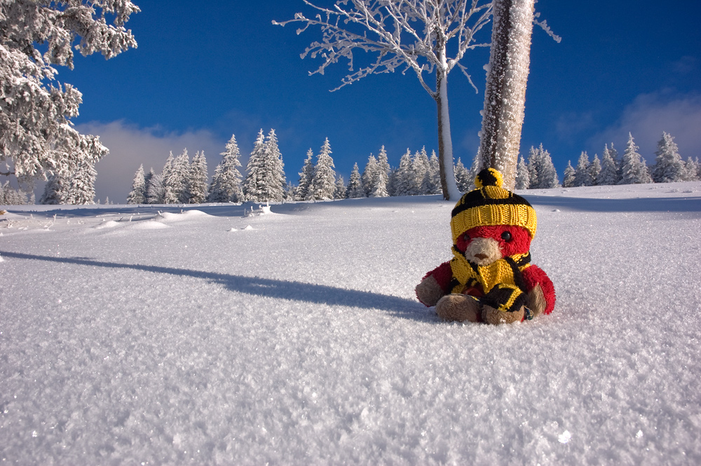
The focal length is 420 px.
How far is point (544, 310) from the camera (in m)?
0.611
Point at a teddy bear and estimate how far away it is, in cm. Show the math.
Location: (490, 261)
Opposite edges: (483, 321), (497, 171)
Size in pixels = √((497 - 483)² + (321 - 171)²) = 151 px
Real size ≈ 23.5 cm
Distance from the camera = focal length × real size / size in pixels = 420 × 23.5 / 151 = 65.4 cm
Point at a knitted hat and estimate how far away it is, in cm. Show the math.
Location: (491, 207)
Opposite edges: (453, 207), (531, 206)
Size in pixels = √((531 - 453)² + (207 - 206)²) = 78 px
Real size ≈ 12.3 cm
Distance from the camera = focal length × real size / size in pixels = 420 × 12.3 / 78 = 66.2 cm
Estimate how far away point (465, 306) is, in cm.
59.6
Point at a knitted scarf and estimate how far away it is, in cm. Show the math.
Location: (493, 279)
Opposite edges: (450, 267), (525, 287)
Size in pixels = √((525 - 450)² + (287 - 267)²) = 78 px
Real size ≈ 12.0 cm
Distance from the camera = focal length × real size / size in pixels = 420 × 12.0 / 78 = 64.6 cm
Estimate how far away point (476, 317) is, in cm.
59.3
